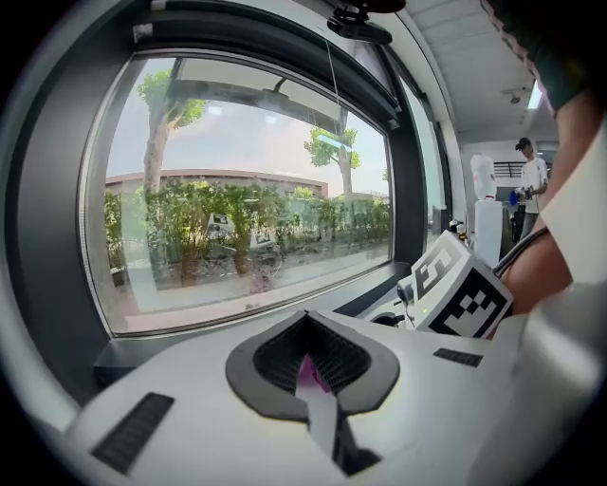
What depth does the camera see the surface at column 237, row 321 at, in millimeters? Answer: 223 mm
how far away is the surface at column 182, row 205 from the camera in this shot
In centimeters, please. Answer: 19.4 cm
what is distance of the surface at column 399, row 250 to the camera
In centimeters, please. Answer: 53.0 cm
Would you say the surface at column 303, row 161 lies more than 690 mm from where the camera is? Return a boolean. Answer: false
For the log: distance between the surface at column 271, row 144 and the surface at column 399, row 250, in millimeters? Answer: 585 mm
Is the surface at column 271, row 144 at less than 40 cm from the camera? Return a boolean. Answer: true
